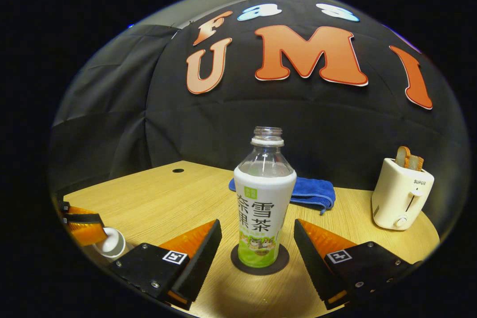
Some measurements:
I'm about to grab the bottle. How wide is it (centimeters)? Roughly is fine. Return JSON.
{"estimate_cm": 5}
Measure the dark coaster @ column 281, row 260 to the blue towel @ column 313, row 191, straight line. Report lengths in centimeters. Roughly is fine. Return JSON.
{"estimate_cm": 22}
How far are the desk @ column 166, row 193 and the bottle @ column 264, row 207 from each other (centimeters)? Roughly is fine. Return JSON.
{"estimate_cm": 42}
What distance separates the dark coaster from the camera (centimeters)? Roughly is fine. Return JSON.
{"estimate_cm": 18}
